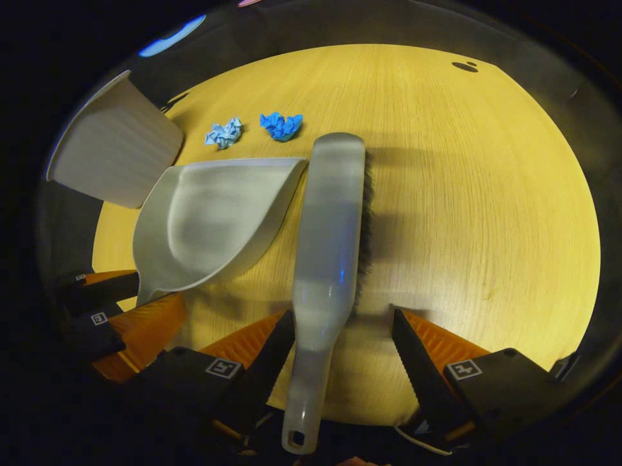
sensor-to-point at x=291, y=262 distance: 0.168 m
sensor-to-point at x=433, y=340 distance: 0.079 m
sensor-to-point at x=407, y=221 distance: 0.147 m
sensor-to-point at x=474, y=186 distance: 0.132 m
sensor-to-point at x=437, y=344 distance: 0.074 m
